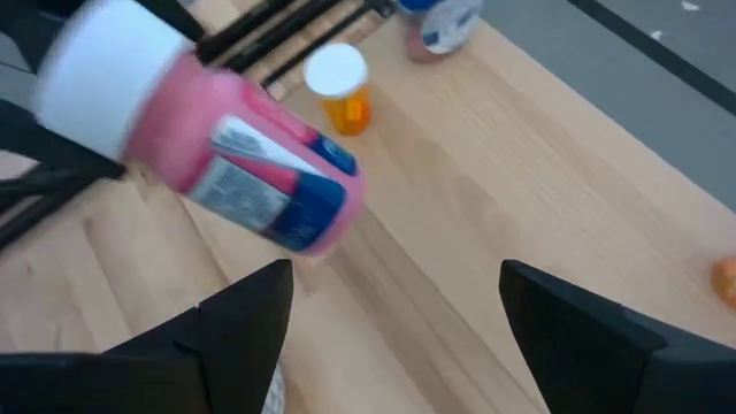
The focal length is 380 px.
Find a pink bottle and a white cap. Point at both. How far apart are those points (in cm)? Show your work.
Pink bottle: at (167, 113), depth ≈ 9.5 cm
White cap: at (336, 68), depth ≈ 27.2 cm
Gap in the image plane ≈ 8.3 cm
Depth gap = 27.2 - 9.5 = 17.7 cm
Total distance = √(gap in the image plane² + depth gap²) = √(8.3² + 17.7²) = 19.5 cm
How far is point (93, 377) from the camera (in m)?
0.038
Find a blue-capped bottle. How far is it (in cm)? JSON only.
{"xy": [441, 21], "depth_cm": 29.2}
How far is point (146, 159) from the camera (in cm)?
10.1
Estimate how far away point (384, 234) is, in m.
0.302
